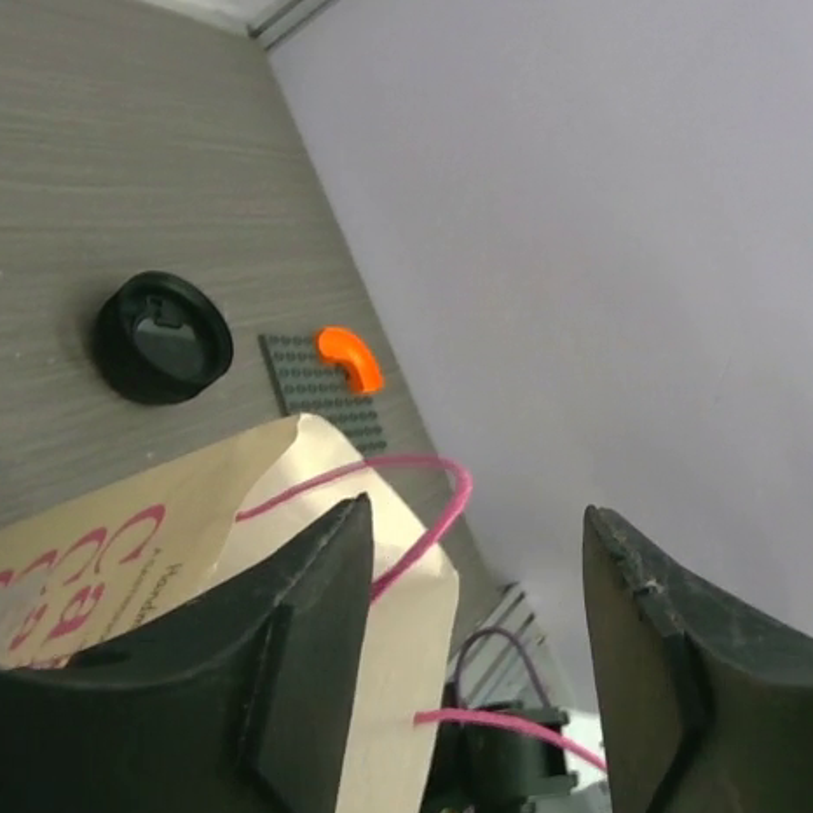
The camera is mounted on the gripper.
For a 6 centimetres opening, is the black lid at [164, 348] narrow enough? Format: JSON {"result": false}
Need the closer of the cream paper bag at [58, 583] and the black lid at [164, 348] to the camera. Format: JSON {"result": "cream paper bag"}
